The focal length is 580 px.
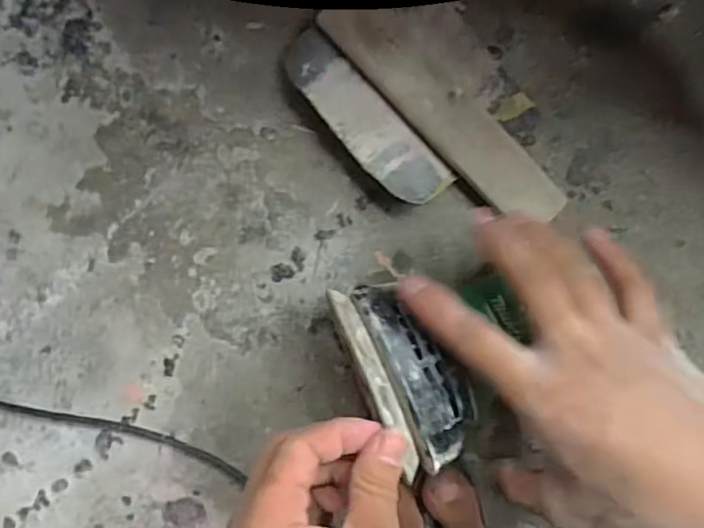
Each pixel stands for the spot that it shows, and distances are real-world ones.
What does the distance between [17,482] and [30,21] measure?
1.117 ft

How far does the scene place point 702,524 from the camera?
221 millimetres

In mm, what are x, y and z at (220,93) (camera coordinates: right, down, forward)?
(-93, -120, 404)

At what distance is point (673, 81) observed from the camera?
0.38 m

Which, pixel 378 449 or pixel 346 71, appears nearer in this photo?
pixel 378 449

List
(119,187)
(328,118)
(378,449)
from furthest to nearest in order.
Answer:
(119,187) > (328,118) > (378,449)

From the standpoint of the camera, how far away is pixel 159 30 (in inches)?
16.00

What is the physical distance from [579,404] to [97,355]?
1.104ft

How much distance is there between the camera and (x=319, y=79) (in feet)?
1.23

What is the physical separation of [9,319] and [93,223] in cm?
9.8

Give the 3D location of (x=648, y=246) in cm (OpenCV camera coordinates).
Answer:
(19.7, -1.2, 38.4)

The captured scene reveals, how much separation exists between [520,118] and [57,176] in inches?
12.90

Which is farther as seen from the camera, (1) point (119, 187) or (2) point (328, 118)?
(1) point (119, 187)

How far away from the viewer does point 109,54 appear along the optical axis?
407mm

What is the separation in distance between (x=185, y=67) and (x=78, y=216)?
13.2 cm

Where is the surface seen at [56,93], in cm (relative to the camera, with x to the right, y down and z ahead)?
(-21.1, -12.2, 41.2)

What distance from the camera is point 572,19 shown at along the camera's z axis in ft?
1.25

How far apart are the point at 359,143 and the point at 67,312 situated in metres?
0.25

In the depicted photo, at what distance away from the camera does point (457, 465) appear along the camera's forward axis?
1.236 ft

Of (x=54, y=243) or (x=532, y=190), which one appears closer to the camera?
(x=532, y=190)

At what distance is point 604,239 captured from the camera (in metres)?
0.31

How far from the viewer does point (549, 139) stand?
15.29 inches

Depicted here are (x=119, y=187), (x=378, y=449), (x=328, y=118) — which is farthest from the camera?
(x=119, y=187)
